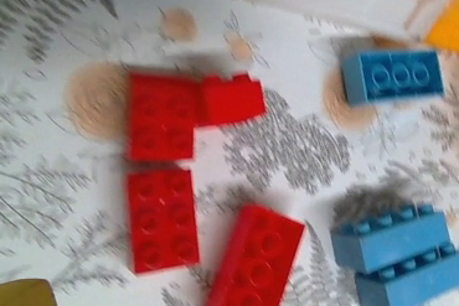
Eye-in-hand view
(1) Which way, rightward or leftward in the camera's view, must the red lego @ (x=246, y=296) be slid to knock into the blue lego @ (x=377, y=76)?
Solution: rightward
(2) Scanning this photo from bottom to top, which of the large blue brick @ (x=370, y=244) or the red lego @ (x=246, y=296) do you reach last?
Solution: the large blue brick
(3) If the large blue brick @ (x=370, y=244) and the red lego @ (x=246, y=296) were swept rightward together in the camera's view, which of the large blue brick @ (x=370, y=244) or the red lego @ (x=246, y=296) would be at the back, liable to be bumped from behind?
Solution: the red lego
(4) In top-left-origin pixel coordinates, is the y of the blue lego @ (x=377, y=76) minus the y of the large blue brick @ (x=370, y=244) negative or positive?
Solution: negative
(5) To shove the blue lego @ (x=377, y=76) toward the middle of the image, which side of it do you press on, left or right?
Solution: right
